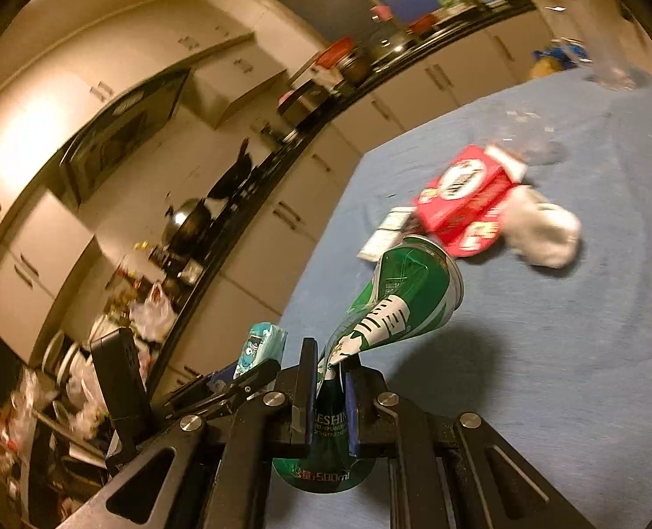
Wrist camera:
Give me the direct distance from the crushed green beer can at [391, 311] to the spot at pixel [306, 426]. 59 millimetres or so.
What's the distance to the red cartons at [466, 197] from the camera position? About 225 millimetres.
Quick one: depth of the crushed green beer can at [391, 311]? Somewhere near 108 millimetres.
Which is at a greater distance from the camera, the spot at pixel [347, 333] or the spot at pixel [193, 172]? The spot at pixel [193, 172] is the farther one.
